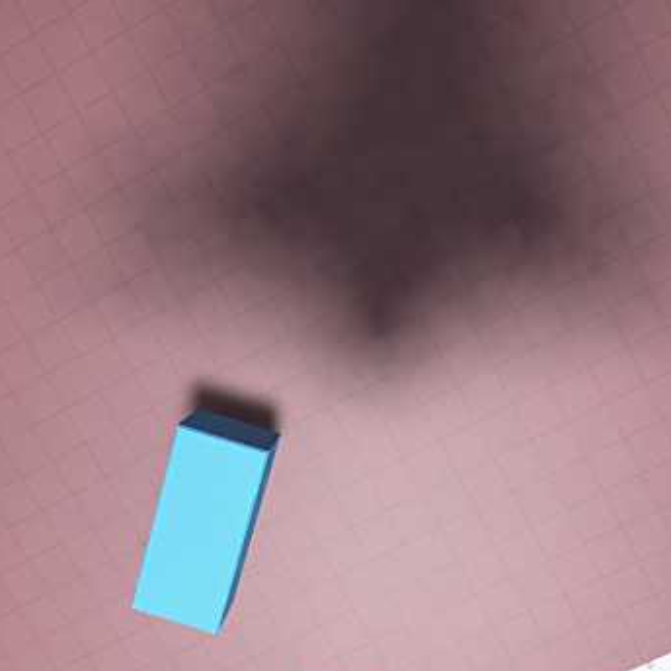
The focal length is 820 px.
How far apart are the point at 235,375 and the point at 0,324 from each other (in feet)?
0.204

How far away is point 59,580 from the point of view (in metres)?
0.221

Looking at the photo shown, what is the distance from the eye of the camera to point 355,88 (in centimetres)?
20.0

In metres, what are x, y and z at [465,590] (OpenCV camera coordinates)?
(0.034, 0.067, 0.211)

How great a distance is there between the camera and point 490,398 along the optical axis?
20.5cm

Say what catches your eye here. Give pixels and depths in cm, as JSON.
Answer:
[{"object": "block", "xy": [203, 519], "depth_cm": 19.4}]

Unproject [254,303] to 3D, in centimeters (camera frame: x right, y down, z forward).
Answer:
(-2.0, -0.8, 20.8)

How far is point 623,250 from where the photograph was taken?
199 millimetres

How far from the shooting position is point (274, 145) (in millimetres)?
204

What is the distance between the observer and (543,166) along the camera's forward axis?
7.81 inches

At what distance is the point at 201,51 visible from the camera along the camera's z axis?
203mm

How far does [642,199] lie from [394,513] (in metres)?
0.099

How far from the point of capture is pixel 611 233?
0.199m
